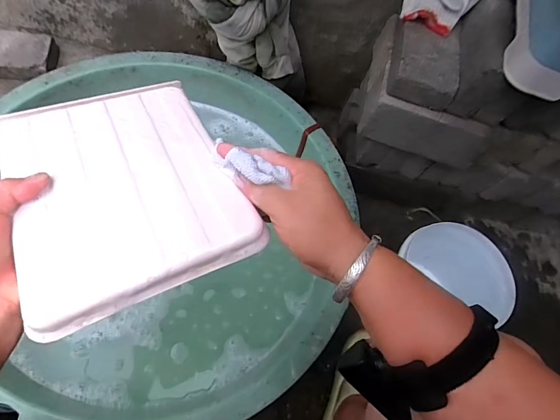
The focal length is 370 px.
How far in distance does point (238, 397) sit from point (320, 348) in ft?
0.479

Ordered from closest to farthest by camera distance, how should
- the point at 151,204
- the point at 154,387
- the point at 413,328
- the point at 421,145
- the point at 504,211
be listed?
the point at 413,328 → the point at 151,204 → the point at 154,387 → the point at 421,145 → the point at 504,211

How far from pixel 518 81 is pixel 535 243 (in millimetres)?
523

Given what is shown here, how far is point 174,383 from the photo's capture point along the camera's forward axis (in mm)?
612

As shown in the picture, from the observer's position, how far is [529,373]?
250mm

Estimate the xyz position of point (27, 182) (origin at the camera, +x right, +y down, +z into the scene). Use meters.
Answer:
(-0.198, -0.022, 0.292)

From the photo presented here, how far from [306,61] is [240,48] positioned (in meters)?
0.215

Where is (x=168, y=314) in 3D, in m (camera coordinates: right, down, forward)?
(-0.197, 0.184, 0.659)

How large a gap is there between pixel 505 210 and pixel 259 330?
648mm

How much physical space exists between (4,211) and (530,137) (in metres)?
0.775

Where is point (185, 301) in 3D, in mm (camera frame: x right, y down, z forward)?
(-170, 165, 673)

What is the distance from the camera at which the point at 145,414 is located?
1.764ft

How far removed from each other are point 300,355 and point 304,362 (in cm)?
1.2

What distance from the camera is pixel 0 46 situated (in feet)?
2.983

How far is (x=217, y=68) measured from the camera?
81.1cm

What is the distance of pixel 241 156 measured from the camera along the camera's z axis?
0.303 meters

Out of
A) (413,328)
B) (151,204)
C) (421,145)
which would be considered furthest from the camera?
(421,145)

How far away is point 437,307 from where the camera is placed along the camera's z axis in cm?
26.9

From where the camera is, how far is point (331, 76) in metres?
0.935

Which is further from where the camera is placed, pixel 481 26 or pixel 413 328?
pixel 481 26

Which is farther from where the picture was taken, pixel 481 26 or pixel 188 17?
pixel 188 17

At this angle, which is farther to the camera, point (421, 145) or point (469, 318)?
point (421, 145)

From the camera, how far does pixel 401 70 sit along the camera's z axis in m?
0.613
